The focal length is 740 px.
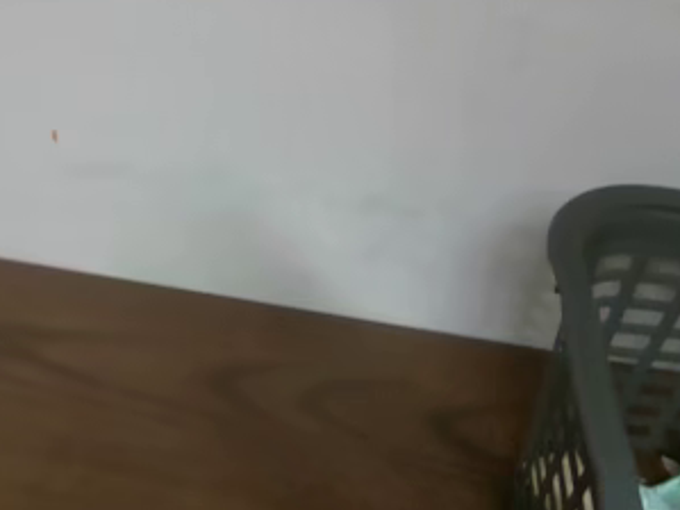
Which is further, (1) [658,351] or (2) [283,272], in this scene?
(2) [283,272]

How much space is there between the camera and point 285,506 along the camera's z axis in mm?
582

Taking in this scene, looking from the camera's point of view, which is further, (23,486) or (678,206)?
(23,486)

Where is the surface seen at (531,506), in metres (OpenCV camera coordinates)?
(0.129, 0.172, 0.515)

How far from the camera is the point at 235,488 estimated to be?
588 mm

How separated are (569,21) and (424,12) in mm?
96

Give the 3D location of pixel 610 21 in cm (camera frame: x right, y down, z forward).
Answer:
(17.7, -15.3, 50.8)

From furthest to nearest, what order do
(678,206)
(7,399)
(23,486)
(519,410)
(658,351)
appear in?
1. (519,410)
2. (7,399)
3. (23,486)
4. (658,351)
5. (678,206)

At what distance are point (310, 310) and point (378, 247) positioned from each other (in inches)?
4.44

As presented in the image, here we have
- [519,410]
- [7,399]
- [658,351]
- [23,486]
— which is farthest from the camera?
[519,410]

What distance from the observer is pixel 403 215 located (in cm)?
64.0

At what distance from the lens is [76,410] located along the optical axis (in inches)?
24.36

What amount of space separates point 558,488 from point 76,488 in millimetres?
365

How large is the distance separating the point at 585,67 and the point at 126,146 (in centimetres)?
36.5

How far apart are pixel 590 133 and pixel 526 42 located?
0.091m

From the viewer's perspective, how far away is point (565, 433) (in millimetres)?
394

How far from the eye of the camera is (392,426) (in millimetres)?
650

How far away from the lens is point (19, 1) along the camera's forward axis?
537mm

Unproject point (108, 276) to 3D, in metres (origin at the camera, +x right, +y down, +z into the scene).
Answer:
(-0.237, 0.022, 0.735)

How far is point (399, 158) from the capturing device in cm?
59.9

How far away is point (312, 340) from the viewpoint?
2.328 ft

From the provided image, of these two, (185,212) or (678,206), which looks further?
(185,212)

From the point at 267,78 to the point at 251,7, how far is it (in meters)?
0.056
